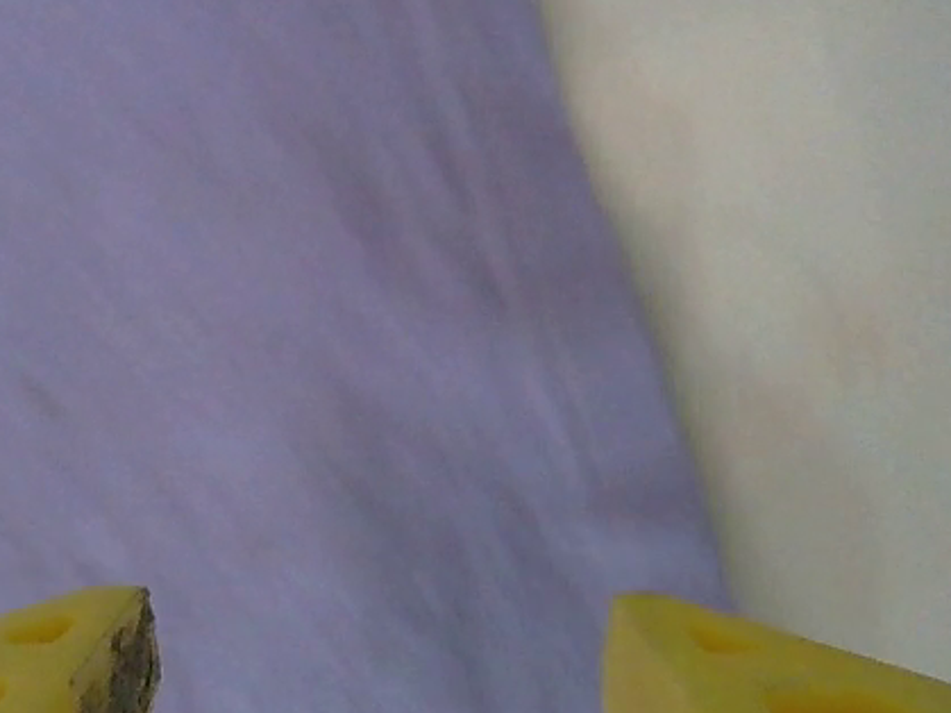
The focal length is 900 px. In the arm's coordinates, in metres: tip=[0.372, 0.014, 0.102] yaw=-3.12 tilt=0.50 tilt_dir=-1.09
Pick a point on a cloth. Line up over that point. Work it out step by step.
Cloth: at (128, 223)
Where the gripper would land: (478, 472)
Error right in the picture: about -0.077 m
Error up in the picture: about 0.050 m
Picture right, in the arm's axes = (cos(yaw), sin(yaw)) = (cos(-3.12), sin(-3.12)) = (-1.000, -0.022)
Picture up, in the arm's axes = (-sin(yaw), cos(yaw)) = (0.022, -1.000)
Move = error right * picture right + error up * picture up = -0.077 * (-1.000, -0.022) + 0.050 * (0.022, -1.000) = (0.078, -0.048) m
New position = tip + move = (0.372, 0.014) + (0.078, -0.048) = (0.450, -0.034) m
Distance to move = sqrt(0.078^2 + (-0.048)^2) = 0.092 m
Lined up before the move (within 0.02 m)? 0.092 >= 0.02, so no
